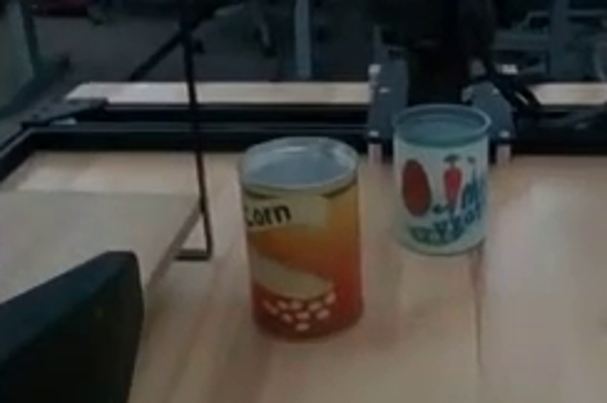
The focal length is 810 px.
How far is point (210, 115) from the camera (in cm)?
77.2
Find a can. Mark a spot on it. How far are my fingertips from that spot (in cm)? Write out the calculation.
Where the fingertips would meet: pixel (448, 303), depth ~ 11.0 cm
Can: pixel (299, 170), depth ~ 44.3 cm
Forward = object depth - fingertip depth = 44.3 - 11.0 = 33.3 cm
Right of the fingertips ~ -5.1 cm
Down from the fingertips ~ -1.5 cm
Total distance = sqrt(forward**2 + right**2 + down**2) = sqrt(33.3**2 + (-5.1)**2 + (-1.5)**2) = 33.7 cm
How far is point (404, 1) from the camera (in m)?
0.62
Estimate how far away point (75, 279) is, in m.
0.10
